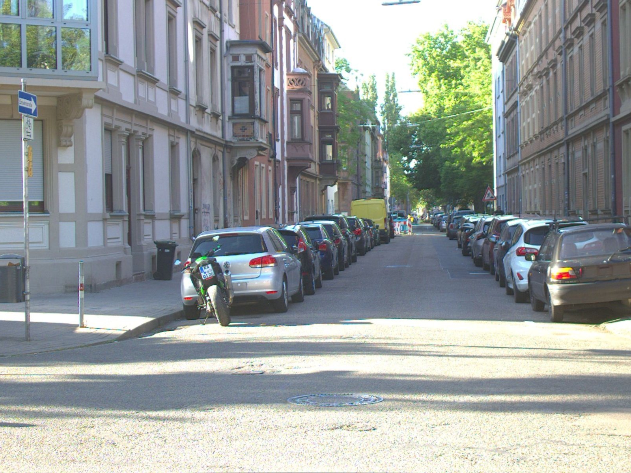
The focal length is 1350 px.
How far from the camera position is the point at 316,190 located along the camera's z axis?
75070mm

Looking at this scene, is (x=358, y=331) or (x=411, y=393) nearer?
(x=411, y=393)

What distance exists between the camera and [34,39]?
2442cm

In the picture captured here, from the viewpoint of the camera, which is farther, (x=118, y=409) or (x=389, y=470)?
(x=118, y=409)

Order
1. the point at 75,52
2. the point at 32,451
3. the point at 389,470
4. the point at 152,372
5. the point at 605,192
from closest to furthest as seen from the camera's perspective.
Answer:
1. the point at 389,470
2. the point at 32,451
3. the point at 152,372
4. the point at 75,52
5. the point at 605,192

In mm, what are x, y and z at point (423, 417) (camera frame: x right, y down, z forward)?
(819, 1367, 10282)

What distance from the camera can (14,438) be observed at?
9451 mm

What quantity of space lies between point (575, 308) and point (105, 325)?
6.97 metres

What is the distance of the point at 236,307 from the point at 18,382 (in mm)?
6650

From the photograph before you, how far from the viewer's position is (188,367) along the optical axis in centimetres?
1470

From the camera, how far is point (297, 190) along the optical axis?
6405cm

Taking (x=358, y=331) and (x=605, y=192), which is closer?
(x=358, y=331)

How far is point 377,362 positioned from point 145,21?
1814 centimetres

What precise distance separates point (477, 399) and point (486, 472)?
3.35 m

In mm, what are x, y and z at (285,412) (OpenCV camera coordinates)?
(-236, 1394, 10776)

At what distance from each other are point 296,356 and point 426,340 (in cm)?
222

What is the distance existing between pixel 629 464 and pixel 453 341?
9.18m

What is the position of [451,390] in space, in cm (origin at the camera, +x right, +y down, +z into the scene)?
(122, 137, 1213)

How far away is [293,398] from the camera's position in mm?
11642

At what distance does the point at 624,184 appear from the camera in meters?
40.5

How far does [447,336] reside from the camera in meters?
18.1

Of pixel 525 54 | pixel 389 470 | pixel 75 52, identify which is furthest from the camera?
pixel 525 54

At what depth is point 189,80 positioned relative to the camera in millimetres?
36749
